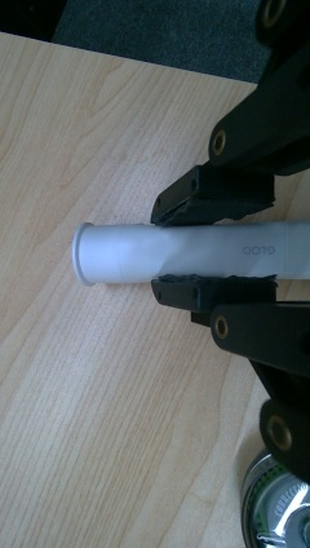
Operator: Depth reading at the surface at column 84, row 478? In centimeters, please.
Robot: Around 12.5 cm.
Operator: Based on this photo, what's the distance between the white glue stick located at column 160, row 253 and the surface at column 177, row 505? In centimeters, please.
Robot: They're about 10.5 cm apart.
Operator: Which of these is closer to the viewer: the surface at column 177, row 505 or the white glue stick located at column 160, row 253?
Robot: The closer one is the white glue stick located at column 160, row 253.
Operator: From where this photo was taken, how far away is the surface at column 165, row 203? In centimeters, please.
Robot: That's 8.3 cm.
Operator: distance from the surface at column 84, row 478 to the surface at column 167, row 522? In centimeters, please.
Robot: I get 3.9 cm.
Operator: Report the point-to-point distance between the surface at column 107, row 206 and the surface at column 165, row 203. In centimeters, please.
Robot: Straight line: 5.9 cm.
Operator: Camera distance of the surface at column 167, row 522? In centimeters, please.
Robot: 11.4 cm from the camera.
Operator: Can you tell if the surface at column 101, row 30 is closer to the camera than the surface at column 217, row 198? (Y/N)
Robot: N
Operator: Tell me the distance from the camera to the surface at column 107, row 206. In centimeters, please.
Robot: About 13.5 cm.
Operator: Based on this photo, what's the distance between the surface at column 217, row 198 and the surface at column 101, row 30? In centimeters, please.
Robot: Somewhere around 119.4 cm.
